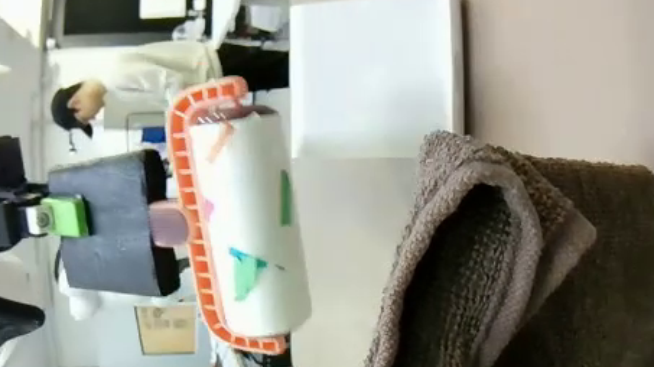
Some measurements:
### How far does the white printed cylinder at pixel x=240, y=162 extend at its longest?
4in

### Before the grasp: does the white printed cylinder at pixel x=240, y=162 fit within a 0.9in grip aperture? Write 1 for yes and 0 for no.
0

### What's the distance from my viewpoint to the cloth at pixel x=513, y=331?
4in

